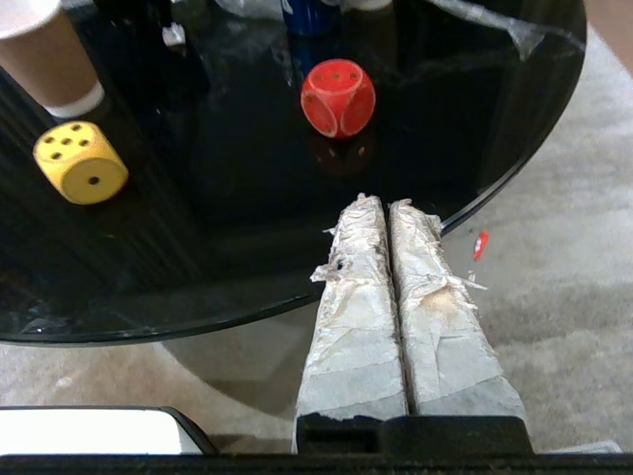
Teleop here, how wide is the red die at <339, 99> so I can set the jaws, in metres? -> approximately 0.067 m
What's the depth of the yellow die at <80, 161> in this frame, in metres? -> approximately 0.328 m
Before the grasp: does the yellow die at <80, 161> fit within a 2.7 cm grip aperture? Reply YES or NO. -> NO
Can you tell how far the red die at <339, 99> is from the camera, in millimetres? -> approximately 352 mm
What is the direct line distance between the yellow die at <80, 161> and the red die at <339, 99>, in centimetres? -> approximately 20.9 cm
